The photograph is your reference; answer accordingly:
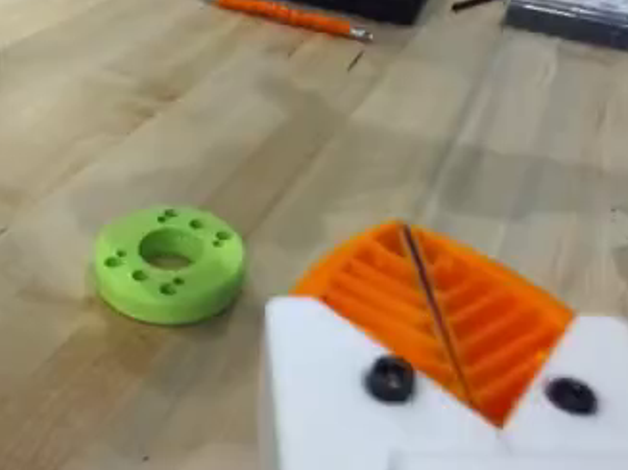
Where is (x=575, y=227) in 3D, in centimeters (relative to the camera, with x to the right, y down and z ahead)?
(18.2, -0.6, 51.5)

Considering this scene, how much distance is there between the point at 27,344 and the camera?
0.36 meters

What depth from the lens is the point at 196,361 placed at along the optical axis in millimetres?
366

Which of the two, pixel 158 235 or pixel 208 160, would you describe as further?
pixel 208 160

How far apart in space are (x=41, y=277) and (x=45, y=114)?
0.647 ft

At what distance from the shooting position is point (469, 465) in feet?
0.28

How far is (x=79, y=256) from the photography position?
1.366 ft

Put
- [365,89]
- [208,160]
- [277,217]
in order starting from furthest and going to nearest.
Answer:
[365,89] > [208,160] > [277,217]

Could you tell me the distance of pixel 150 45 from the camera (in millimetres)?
668

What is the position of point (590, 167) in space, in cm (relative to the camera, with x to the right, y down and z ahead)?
(21.9, -5.4, 58.6)

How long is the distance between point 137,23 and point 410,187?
36.2 cm

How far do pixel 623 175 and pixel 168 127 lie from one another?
0.36m

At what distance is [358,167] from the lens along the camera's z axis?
1.768ft

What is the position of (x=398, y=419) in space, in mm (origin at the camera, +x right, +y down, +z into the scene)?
(12, 27, 106)

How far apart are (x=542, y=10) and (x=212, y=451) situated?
659 mm

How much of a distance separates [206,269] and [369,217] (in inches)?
5.56

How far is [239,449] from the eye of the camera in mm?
329

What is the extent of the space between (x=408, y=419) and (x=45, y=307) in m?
0.32

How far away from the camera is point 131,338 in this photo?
0.37 metres

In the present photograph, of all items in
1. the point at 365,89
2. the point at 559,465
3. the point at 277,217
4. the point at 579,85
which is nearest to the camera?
the point at 559,465

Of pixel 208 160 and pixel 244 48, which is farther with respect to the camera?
pixel 244 48

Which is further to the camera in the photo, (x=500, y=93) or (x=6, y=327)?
(x=500, y=93)

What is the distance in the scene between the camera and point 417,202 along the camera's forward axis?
0.51 m
